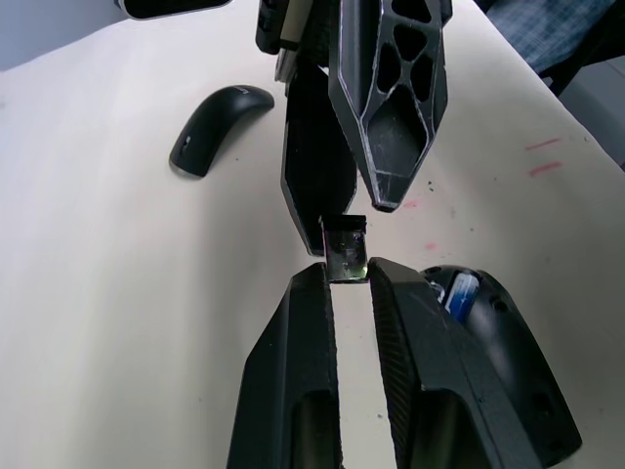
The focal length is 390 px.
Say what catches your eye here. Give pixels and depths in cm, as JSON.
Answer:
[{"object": "receiver", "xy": [344, 250], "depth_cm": 9.9}, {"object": "mouse cover", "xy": [220, 126], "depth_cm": 34.1}, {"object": "blue battery", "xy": [462, 292], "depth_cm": 19.6}]

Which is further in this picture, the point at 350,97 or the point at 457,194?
the point at 457,194

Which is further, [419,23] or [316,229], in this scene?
[316,229]

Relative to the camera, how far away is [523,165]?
0.250 meters

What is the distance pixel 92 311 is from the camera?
292 millimetres

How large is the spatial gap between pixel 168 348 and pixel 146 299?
0.154ft

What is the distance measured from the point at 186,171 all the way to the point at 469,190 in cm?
23.4

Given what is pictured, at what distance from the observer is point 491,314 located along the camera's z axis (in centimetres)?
18.4

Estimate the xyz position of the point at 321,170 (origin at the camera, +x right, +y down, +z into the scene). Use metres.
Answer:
(0.002, -0.024, 0.144)

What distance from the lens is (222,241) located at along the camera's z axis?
0.289 metres

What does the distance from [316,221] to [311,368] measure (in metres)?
0.079

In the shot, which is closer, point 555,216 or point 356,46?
point 356,46

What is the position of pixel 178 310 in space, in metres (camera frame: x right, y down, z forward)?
(-0.097, 0.052, 0.268)

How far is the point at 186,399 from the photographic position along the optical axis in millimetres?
232

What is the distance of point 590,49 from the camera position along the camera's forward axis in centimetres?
76.8

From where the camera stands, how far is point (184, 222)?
315mm

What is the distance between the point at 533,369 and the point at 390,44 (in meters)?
0.155

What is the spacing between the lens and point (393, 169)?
0.291ft
